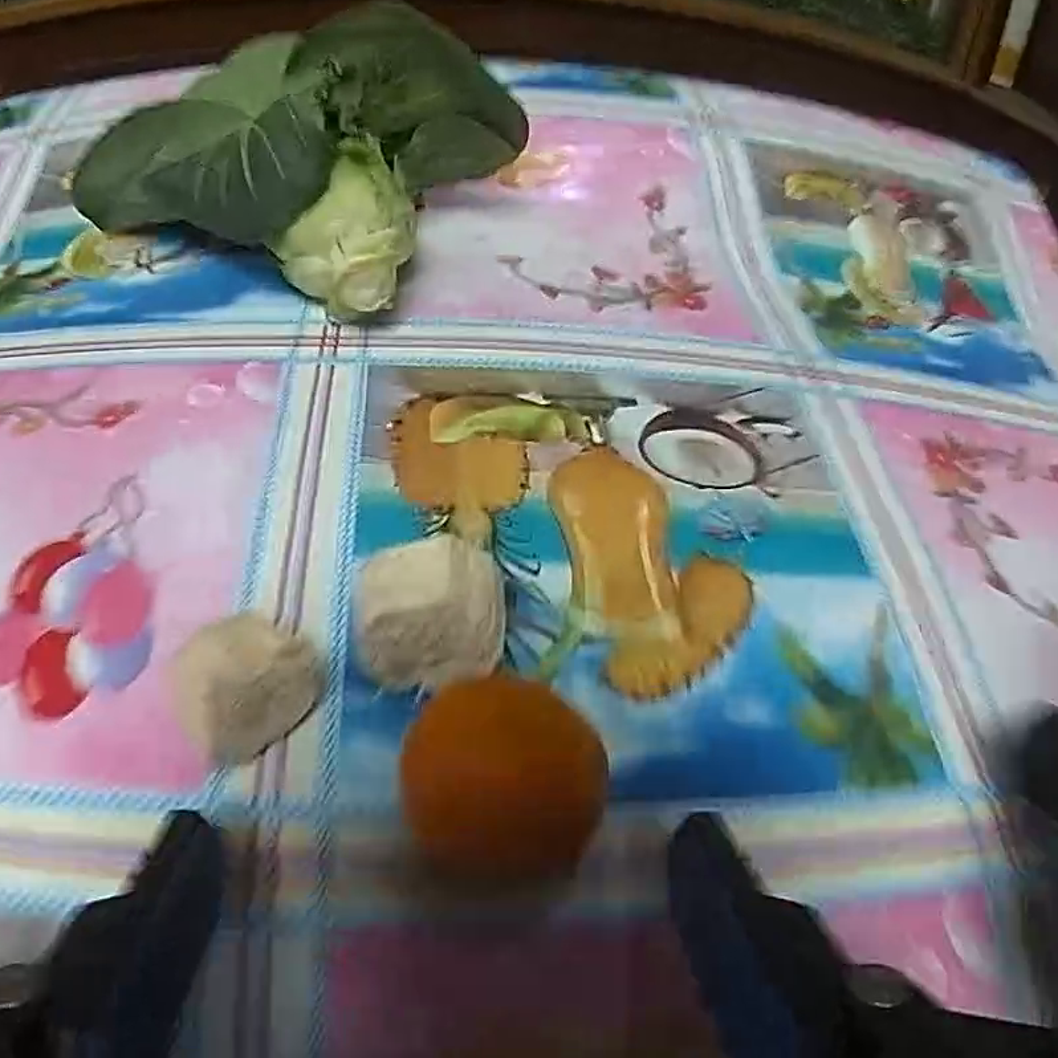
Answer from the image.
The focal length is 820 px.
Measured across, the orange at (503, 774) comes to 1.1in.
